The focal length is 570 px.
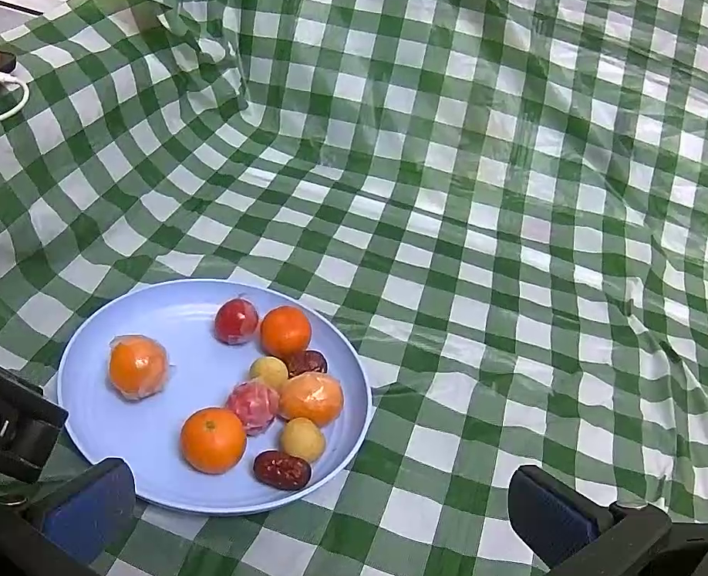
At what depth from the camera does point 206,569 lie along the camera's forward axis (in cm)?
26.5

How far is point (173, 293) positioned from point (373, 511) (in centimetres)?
21.2

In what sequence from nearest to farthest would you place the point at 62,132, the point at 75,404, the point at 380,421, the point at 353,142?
the point at 75,404 < the point at 380,421 < the point at 62,132 < the point at 353,142

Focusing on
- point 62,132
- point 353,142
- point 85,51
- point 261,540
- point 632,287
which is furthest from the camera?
point 353,142

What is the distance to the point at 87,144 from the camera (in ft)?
1.520

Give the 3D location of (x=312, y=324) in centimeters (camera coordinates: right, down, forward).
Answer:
(-3.0, 2.6, 41.6)

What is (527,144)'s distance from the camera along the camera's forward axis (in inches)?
25.21

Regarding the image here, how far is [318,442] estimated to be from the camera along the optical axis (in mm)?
330

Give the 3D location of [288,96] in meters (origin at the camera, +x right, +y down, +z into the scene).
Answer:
(-0.077, -0.232, 0.665)

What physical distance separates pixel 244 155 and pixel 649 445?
50.9 centimetres

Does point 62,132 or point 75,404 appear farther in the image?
point 62,132

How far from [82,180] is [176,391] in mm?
222

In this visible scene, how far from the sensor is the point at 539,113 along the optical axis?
0.633m

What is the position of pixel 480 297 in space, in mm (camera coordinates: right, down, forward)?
(115, 8, 515)

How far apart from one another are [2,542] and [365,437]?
0.308 metres

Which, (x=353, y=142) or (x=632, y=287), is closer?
(x=632, y=287)

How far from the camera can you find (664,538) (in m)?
0.076

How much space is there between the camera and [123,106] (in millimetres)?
507

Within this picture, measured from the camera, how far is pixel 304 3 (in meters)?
0.634

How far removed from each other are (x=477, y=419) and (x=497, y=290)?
0.168 meters

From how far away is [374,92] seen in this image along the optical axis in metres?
0.651

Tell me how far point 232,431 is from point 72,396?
104 millimetres

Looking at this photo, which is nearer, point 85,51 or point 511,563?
point 511,563
